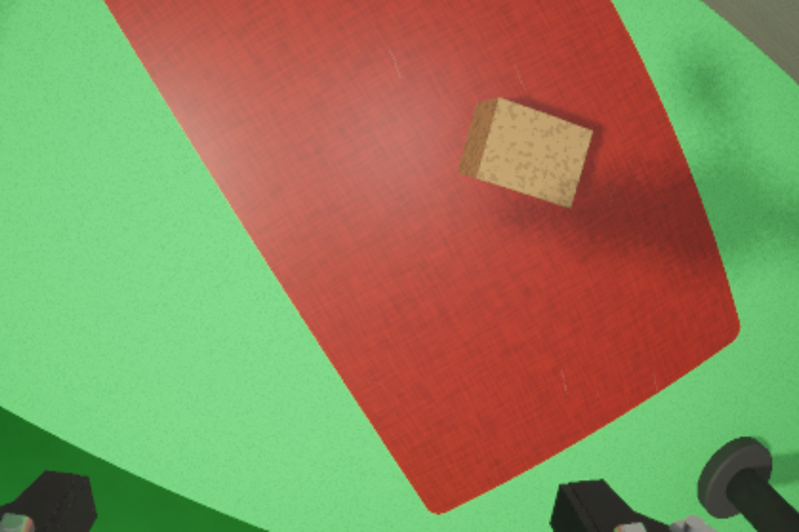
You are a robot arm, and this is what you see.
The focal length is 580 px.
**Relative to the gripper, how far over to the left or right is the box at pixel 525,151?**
12 cm right.

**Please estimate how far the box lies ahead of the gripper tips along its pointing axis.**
25 cm.

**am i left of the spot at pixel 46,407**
No.

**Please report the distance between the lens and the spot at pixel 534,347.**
44 cm.

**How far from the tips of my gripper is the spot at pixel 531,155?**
29 cm.

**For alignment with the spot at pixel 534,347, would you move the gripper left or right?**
Right.

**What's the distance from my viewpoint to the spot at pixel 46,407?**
47 cm.

